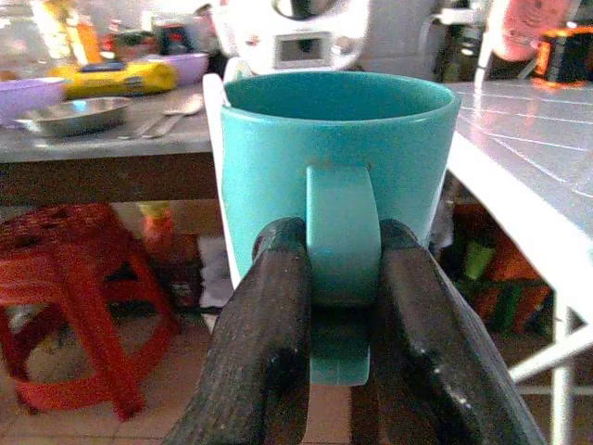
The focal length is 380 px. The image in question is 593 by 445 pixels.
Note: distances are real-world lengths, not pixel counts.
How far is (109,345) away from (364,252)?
37.53 inches

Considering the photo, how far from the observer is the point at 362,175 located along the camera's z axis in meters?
0.09

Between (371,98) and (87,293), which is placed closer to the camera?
(371,98)

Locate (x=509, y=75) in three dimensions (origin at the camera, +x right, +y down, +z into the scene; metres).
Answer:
(0.410, -0.276, 0.733)

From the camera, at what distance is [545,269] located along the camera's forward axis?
26.0cm

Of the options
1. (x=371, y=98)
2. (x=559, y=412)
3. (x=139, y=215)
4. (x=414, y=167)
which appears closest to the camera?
(x=414, y=167)

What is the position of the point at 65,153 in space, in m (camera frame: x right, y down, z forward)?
(-0.307, -0.085, 0.498)

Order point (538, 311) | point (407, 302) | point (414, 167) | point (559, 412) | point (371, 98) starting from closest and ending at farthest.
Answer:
point (407, 302)
point (414, 167)
point (371, 98)
point (559, 412)
point (538, 311)

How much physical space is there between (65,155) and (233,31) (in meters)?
0.65

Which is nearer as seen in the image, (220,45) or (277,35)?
(277,35)

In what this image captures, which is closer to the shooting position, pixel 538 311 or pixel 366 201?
pixel 366 201

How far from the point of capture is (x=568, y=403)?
0.57 meters

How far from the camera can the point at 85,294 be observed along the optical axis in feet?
2.72

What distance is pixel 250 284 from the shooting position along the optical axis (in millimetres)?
67

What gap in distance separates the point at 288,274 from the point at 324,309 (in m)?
0.02

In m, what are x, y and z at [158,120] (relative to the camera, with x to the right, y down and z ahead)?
(-0.213, -0.149, 0.580)

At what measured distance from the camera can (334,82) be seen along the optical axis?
16.3cm

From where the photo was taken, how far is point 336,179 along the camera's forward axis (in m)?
0.09

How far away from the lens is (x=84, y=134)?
21.27 inches

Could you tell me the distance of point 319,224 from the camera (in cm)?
7.6

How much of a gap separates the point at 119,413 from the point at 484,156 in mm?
991

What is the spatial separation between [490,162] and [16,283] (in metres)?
0.93

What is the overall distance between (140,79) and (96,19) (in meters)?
0.42
